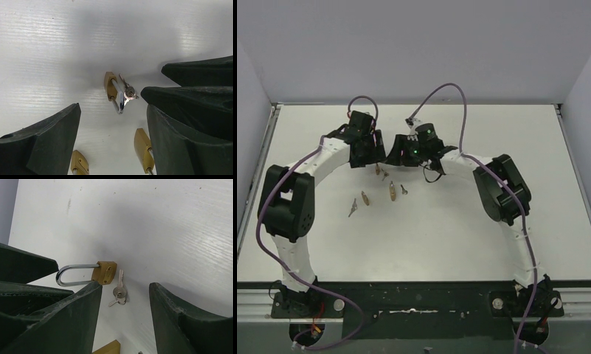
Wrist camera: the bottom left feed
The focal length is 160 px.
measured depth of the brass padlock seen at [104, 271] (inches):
7.2
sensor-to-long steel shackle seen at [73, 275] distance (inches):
10.3
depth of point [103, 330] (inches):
8.5
